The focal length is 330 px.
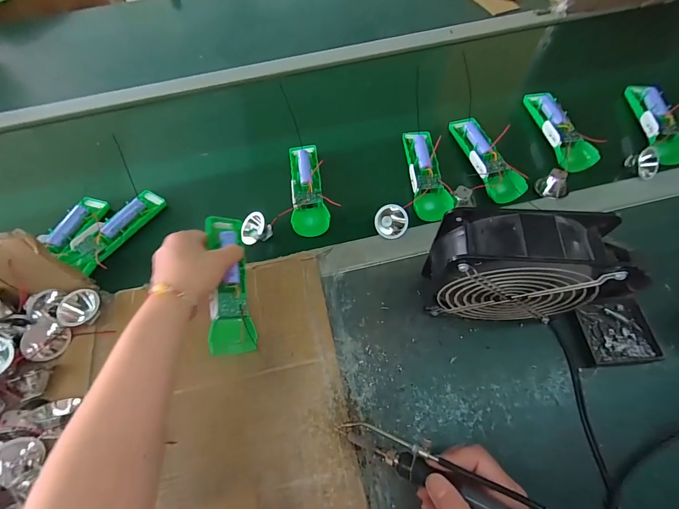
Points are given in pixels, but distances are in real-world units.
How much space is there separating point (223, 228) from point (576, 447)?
43.8cm

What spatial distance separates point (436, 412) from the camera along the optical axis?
13.69 inches

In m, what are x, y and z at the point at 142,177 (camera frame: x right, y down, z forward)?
(-0.334, -0.131, 0.564)

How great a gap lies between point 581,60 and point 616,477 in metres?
0.626

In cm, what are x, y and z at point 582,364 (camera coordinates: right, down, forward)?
(25.9, 11.7, 35.5)

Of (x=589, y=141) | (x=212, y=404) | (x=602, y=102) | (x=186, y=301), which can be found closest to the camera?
(x=186, y=301)

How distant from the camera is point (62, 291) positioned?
389 millimetres

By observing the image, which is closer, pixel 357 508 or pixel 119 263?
pixel 357 508

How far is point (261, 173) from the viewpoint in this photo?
24.59 inches

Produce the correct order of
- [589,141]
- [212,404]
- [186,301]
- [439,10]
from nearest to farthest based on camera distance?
[186,301], [212,404], [589,141], [439,10]

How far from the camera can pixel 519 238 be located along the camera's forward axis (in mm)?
274

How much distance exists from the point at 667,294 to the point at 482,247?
0.276 metres

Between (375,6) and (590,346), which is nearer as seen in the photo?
(590,346)

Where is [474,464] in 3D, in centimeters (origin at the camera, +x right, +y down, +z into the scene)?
(10.8, 16.9, 26.7)

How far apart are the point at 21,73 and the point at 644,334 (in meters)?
1.286

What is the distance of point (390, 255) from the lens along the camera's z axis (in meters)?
0.429

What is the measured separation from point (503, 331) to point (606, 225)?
0.156 metres

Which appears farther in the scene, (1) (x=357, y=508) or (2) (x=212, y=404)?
(2) (x=212, y=404)

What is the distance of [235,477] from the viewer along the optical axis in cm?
32.6

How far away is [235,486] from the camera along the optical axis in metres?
0.323

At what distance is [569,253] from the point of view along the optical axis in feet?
0.945

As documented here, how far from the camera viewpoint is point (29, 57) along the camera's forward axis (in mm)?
796

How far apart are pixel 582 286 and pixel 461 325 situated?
0.136 m
